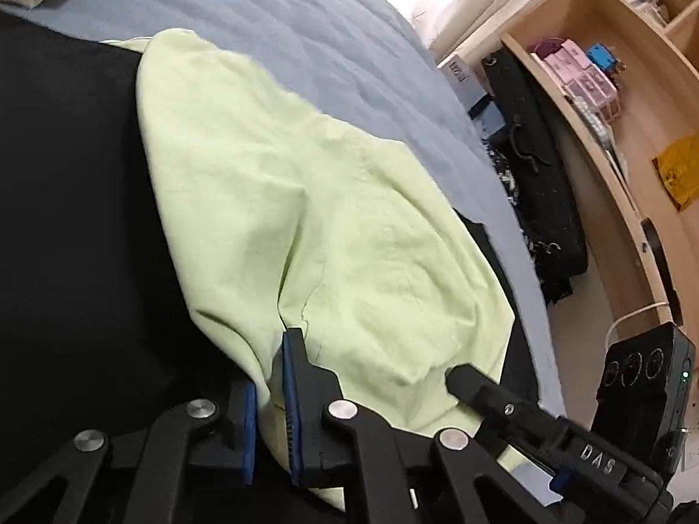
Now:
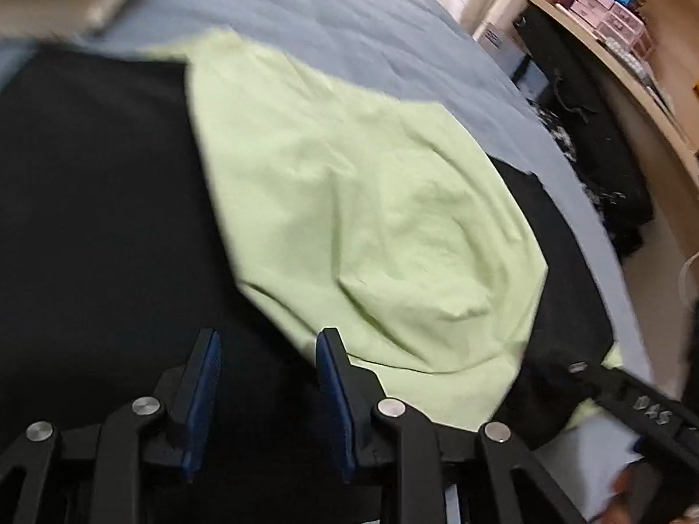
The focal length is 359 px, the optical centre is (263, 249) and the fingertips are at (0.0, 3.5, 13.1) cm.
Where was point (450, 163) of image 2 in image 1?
[413, 203]
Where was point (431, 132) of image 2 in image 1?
[393, 169]
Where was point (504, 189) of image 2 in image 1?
[467, 236]
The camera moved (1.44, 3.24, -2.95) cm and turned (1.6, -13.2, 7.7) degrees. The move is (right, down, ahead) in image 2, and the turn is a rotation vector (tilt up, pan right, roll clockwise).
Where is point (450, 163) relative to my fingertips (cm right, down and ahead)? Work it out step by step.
In image 1: (413, 203)
Lens distortion: too large to triangulate
Depth by eye ≈ 23.5 cm
Right of the camera ≈ 13.9 cm
Down from the camera ≈ -6.4 cm
Offset = (right, down, depth) - fingertips = (13.9, -6.4, 23.5) - (0.0, 3.5, 13.1) = (13.9, -9.9, 10.4) cm
Would closing now pinch that exact spot? no
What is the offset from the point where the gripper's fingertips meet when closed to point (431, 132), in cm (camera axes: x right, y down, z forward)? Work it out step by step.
In image 1: (393, 169)
Lens distortion: too large to triangulate
Depth by eye ≈ 25.0 cm
Right of the camera ≈ 13.3 cm
Down from the camera ≈ -9.3 cm
Offset = (right, down, depth) - fingertips = (13.3, -9.3, 25.0) - (0.0, 3.5, 13.1) = (13.3, -12.8, 11.9) cm
Would closing now pinch that exact spot? no
